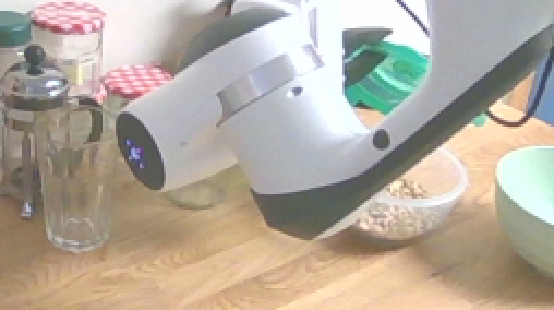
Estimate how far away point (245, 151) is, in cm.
63.7
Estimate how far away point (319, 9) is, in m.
0.785
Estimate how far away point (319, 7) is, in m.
0.784
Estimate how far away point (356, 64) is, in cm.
86.7
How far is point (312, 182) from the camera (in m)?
0.610
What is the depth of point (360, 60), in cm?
87.1
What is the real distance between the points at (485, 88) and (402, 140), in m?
0.070
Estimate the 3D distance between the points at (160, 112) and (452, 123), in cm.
22.3
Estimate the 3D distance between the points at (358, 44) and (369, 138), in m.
0.294
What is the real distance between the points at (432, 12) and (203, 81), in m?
0.190
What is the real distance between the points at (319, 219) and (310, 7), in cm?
23.9
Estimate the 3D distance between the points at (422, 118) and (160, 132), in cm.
20.2
